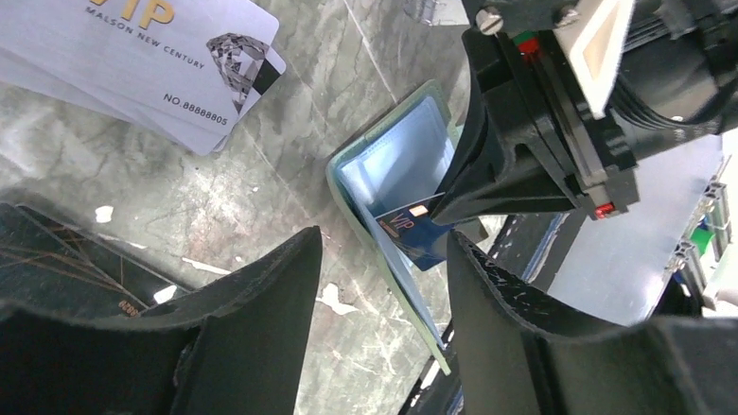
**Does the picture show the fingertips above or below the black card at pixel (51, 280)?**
The fingertips appear above the black card at pixel (51, 280) in the picture.

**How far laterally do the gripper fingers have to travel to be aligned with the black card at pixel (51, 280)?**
Best guess: 12.3 centimeters left.

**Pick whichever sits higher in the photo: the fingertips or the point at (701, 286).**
The fingertips are higher in the photo.

